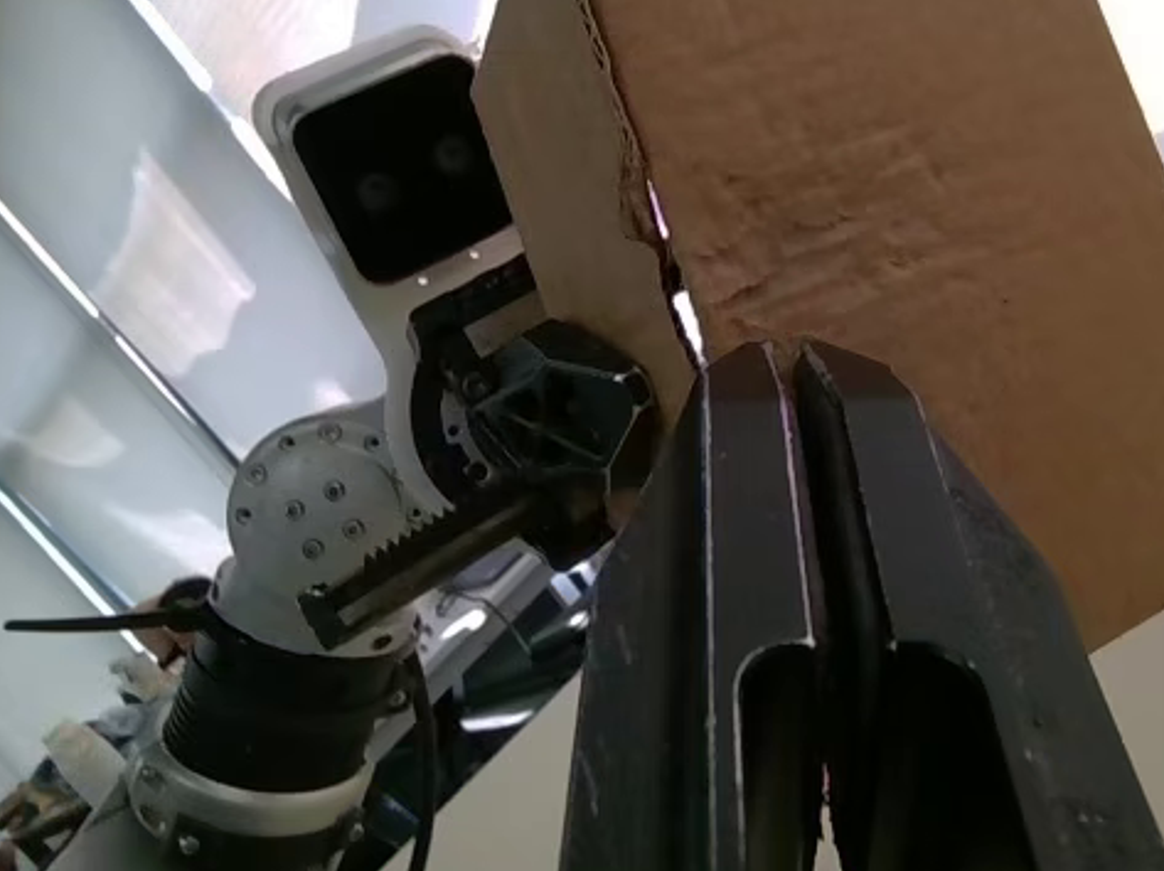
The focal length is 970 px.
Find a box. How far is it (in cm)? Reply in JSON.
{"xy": [830, 33], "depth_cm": 11.5}
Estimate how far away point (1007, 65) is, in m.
0.121
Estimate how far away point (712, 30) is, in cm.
11.0
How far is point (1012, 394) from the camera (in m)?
0.115
